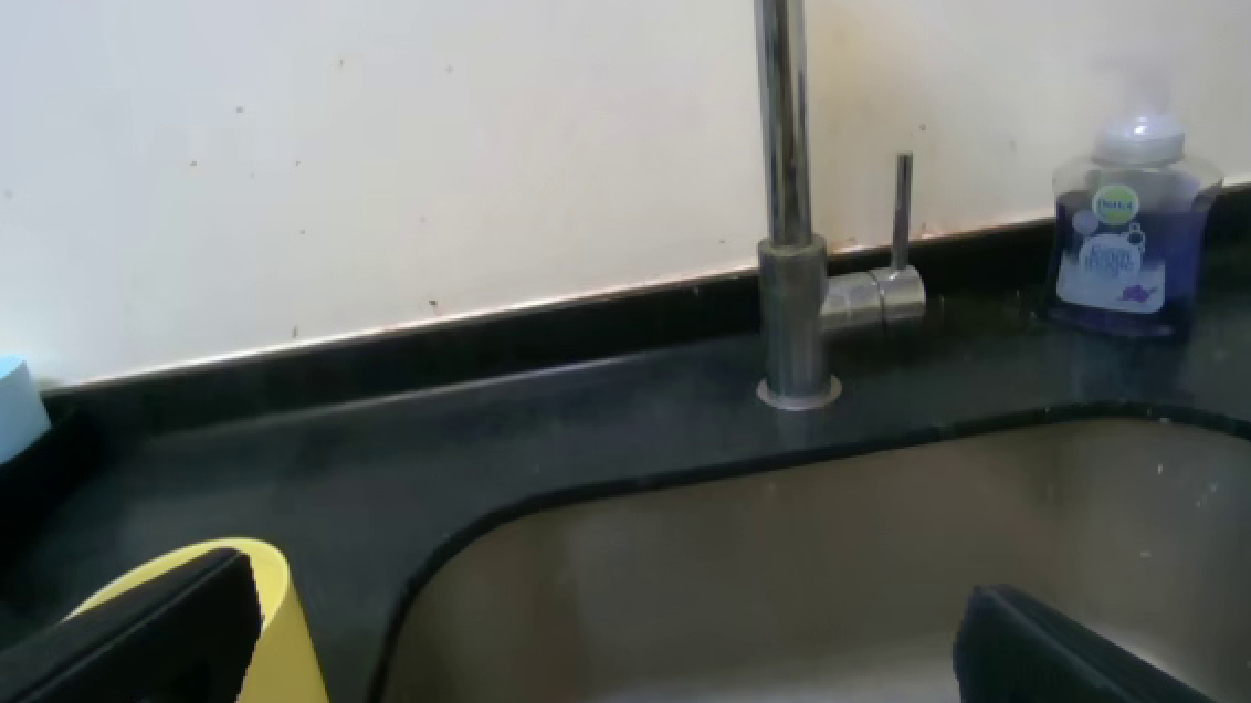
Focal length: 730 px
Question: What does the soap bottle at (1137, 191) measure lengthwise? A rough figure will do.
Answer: 13 cm

